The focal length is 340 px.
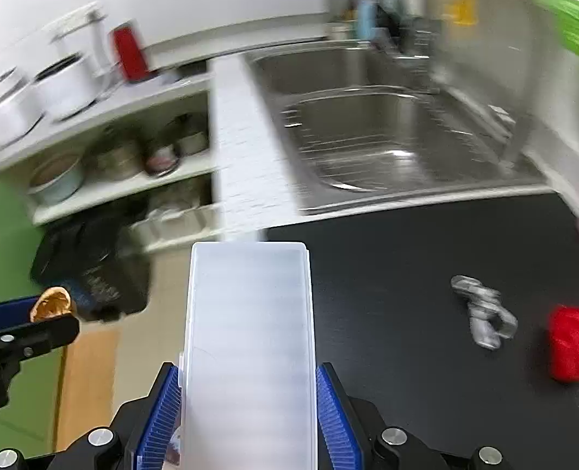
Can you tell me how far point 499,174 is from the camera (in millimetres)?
418

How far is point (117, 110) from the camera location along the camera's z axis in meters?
0.930

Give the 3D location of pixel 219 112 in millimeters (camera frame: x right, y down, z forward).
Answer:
(-124, -236, 597)

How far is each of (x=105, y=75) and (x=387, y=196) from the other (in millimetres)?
1174

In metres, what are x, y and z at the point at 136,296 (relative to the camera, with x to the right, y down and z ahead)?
(-0.617, 0.236, 1.231)

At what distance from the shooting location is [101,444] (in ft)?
0.195

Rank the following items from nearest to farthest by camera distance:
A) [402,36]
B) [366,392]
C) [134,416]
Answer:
[134,416] → [366,392] → [402,36]

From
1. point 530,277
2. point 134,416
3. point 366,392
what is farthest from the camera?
point 530,277

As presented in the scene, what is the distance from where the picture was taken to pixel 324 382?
0.340ft

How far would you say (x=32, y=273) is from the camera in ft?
3.353

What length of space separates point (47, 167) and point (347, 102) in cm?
135.7

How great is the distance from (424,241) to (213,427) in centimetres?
29.5

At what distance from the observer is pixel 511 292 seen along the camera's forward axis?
281mm

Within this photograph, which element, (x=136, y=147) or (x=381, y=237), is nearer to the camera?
(x=381, y=237)

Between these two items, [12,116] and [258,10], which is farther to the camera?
[12,116]

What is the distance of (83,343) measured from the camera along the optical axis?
46.75 inches

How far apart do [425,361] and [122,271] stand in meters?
1.130

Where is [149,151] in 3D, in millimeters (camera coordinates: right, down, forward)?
(-558, -359, 1258)

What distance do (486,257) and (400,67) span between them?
0.435 meters

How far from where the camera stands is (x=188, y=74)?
973mm

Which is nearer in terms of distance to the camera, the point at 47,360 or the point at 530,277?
the point at 530,277

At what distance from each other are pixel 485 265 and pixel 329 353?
0.192 meters

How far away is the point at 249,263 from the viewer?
134mm
